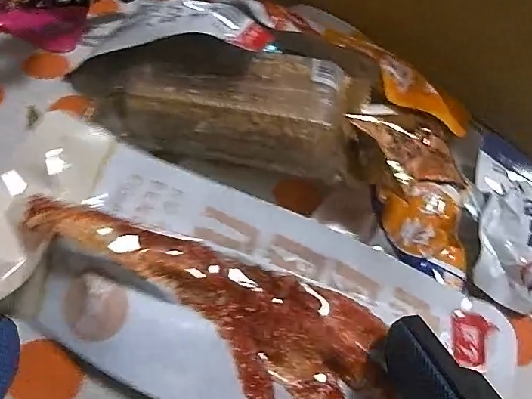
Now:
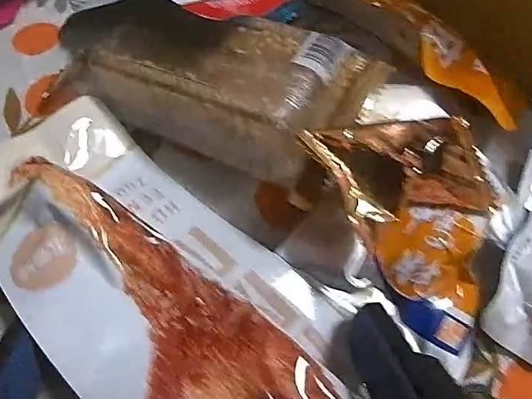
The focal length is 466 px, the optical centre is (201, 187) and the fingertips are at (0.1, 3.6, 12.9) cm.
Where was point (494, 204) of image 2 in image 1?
[464, 185]
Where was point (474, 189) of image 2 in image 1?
[451, 170]
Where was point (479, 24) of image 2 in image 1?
[423, 57]
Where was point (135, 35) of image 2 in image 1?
[168, 70]
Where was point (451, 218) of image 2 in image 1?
[437, 194]
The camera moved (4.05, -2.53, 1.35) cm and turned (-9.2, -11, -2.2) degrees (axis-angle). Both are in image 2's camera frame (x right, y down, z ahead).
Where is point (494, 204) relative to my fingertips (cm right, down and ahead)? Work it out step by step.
Match in image 1: (464, 185)
Lens distortion: noticeable, but triangulation still works here
Without the rotation = (464, 185) rotated by (9.2, 11, 2.2) degrees = (604, 117)
Parallax in x = 604 - 494 = 110 px
Pixels from centre = 604 - 201 = 403 px
Depth = (focal length × move right - pixels from centre × move ahead) / parallax = (466 × 4.05 - 403 × 1.35) / 110 = (1887.3 - 544.05) / 110 = 1343.25 / 110 = 12.2 cm
Right of the camera ≈ 8.9 cm
Down from the camera ≈ 0.5 cm
From the fingertips = (right, down, depth) - fingertips = (8.9, 0.5, 12.2) - (0.1, 3.6, 12.9) = (8.8, -3.1, -0.7) cm
Between the fingers? no
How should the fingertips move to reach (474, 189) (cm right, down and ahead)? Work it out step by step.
Match in image 1: (451, 170)
Lens distortion: noticeable, but triangulation still works here
Without the rotation = (451, 170) rotated by (9.2, 11, 2.2) degrees = (590, 99)
Parallax in x = 590 - 474 = 116 px
Pixels from centre = 590 - 201 = 389 px
Depth = (focal length × move right - pixels from centre × move ahead) / parallax = (466 × 4.05 - 389 × 1.35) / 116 = (1887.3 - 525.15) / 116 = 1362.15 / 116 = 11.7 cm
Right of the camera ≈ 7.8 cm
Down from the camera ≈ 0.1 cm
From the fingertips = (right, down, depth) - fingertips = (7.8, 0.1, 11.7) - (0.1, 3.6, 12.9) = (7.7, -3.5, -1.2) cm
Between the fingers? no
